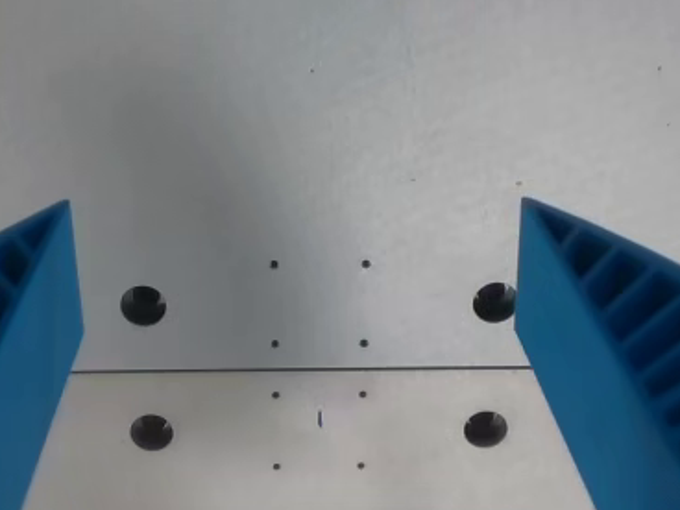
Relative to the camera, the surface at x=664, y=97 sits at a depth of 413 millimeters.
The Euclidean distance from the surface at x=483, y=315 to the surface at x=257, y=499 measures 130 millimeters.
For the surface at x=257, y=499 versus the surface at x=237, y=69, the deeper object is the surface at x=257, y=499.
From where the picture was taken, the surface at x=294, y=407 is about 468 millimeters away.
